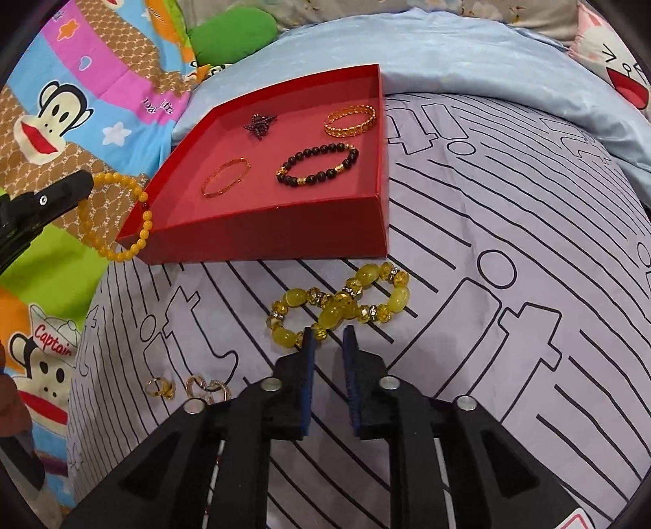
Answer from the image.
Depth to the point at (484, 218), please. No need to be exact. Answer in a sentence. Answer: The point at (484, 218) has a depth from the camera of 14 cm.
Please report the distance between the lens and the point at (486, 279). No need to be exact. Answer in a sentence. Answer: In camera coordinates, the point at (486, 279) has a depth of 12 cm.
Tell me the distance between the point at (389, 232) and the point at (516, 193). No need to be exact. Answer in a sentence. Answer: In the real scene, the point at (389, 232) and the point at (516, 193) are separated by 11 cm, point to point.
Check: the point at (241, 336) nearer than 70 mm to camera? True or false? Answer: False
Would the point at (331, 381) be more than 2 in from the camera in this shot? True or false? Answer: True
